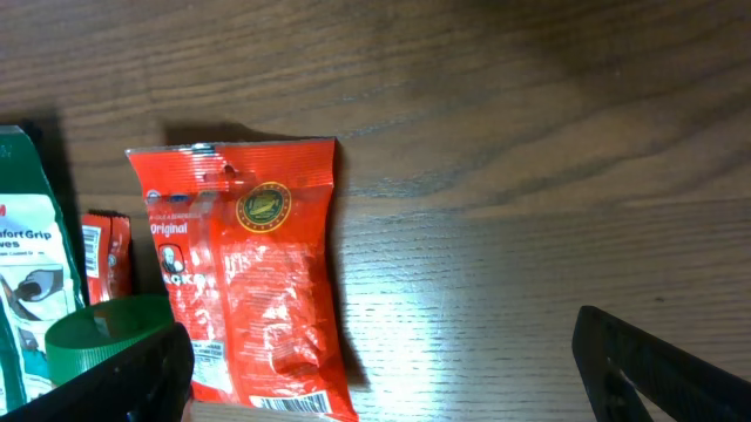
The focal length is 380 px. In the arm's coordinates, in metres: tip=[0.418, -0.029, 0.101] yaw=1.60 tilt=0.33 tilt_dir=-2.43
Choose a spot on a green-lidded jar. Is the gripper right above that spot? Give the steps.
Green-lidded jar: at (106, 327)
Spot straight below the gripper: (417, 240)
Offset right in the image: about -0.169 m
Offset up in the image: about -0.051 m
Image right, in the arm's axes = (cos(yaw), sin(yaw)) = (cos(1.60), sin(1.60)) = (-0.029, 1.000)
Image up, in the arm's axes = (-sin(yaw), cos(yaw)) = (-1.000, -0.029)
Move = offset right * image right + offset up * image up = -0.169 * (-0.029, 1.000) + (-0.051) * (-1.000, -0.029) = (0.056, -0.168) m
Goal = tip + move = (0.418, -0.029) + (0.056, -0.168) = (0.474, -0.197) m
Distance to move = sqrt(0.056^2 + (-0.168)^2) = 0.177 m
Lined up (within 0.02 m)? 0.177 >= 0.02, so no
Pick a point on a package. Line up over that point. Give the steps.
Package: at (106, 227)
Spot straight below the gripper: (417, 240)
Offset right in the image: about -0.199 m
Offset up in the image: about -0.003 m
Image right, in the arm's axes = (cos(yaw), sin(yaw)) = (cos(1.60), sin(1.60)) = (-0.029, 1.000)
Image up, in the arm's axes = (-sin(yaw), cos(yaw)) = (-1.000, -0.029)
Move = offset right * image right + offset up * image up = -0.199 * (-0.029, 1.000) + (-0.003) * (-1.000, -0.029) = (0.009, -0.199) m
Goal = tip + move = (0.418, -0.029) + (0.009, -0.199) = (0.427, -0.228) m
Distance to move = sqrt(0.009^2 + (-0.199)^2) = 0.199 m
Lined up before moving (within 0.02 m)? 0.199 >= 0.02, so no
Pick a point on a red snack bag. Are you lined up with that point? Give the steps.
Red snack bag: at (238, 195)
Spot straight below the gripper: (417, 240)
Offset right in the image: about -0.091 m
Offset up in the image: about 0.024 m
Image right, in the arm's axes = (cos(yaw), sin(yaw)) = (cos(1.60), sin(1.60)) = (-0.029, 1.000)
Image up, in the arm's axes = (-sin(yaw), cos(yaw)) = (-1.000, -0.029)
Move = offset right * image right + offset up * image up = -0.091 * (-0.029, 1.000) + 0.024 * (-1.000, -0.029) = (-0.021, -0.092) m
Goal = tip + move = (0.418, -0.029) + (-0.021, -0.092) = (0.397, -0.121) m
Distance to move = sqrt((-0.021)^2 + (-0.092)^2) = 0.094 m
Lined up (within 0.02 m)? 0.094 >= 0.02, so no
